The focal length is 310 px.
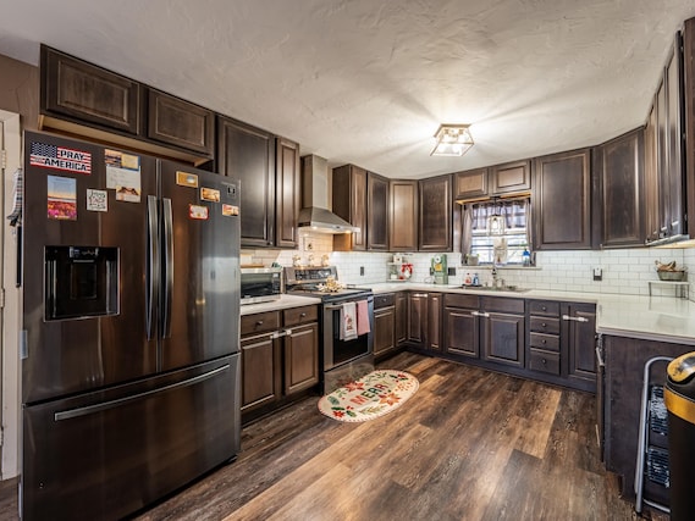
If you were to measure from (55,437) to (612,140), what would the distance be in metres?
4.51

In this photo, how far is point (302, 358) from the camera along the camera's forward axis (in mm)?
2736

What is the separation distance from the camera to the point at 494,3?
1.36 meters

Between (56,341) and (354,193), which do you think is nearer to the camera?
(56,341)

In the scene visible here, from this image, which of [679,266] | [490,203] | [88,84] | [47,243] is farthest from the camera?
[490,203]

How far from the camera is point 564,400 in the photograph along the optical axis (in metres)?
2.72

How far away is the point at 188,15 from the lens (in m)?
1.49

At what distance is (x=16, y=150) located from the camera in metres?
1.90

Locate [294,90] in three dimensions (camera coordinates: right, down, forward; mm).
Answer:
(-356, -1178, 2154)

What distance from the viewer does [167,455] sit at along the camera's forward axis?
1705mm

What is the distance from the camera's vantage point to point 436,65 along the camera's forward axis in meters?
1.81

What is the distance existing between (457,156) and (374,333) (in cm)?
221

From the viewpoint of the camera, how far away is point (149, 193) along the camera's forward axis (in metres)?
1.66

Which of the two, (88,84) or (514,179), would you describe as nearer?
(88,84)

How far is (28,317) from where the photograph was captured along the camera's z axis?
1.36m

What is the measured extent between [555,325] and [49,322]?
149 inches

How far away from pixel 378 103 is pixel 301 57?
694mm

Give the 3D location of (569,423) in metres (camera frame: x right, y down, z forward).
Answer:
(1.74, 1.27, 2.32)

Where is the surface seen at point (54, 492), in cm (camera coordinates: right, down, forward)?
(-127, 101, 140)

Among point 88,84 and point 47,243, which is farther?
point 88,84

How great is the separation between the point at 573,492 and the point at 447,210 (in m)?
3.19

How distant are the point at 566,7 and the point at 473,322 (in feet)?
9.64

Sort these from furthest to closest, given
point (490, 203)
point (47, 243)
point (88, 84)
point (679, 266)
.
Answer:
1. point (490, 203)
2. point (679, 266)
3. point (88, 84)
4. point (47, 243)
